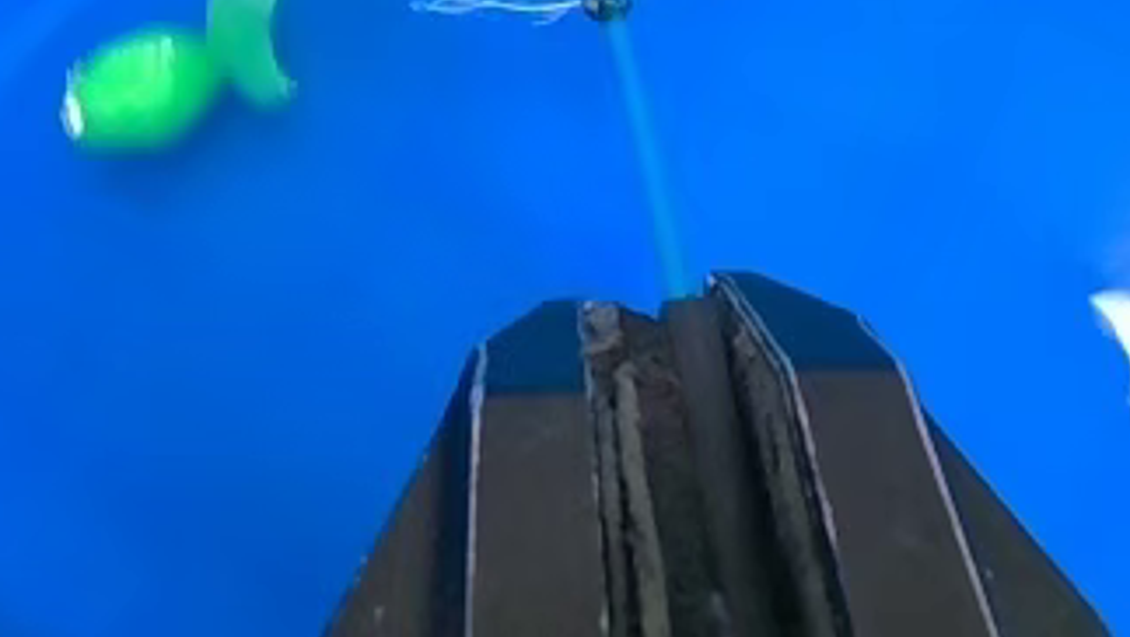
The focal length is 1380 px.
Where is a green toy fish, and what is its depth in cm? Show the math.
Location: (152, 85)
Edges: (91, 149), (272, 17)
Apparent span = sqrt((272 - 91)**2 + (149 - 17)**2) = 224 px
Real span ~ 2.8 cm
Depth = focal length * real span / apparent span = 1380 * 2.8 / 224 = 17.2 cm
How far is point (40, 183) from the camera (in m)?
0.179
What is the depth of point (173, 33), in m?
0.175
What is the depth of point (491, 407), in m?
0.071
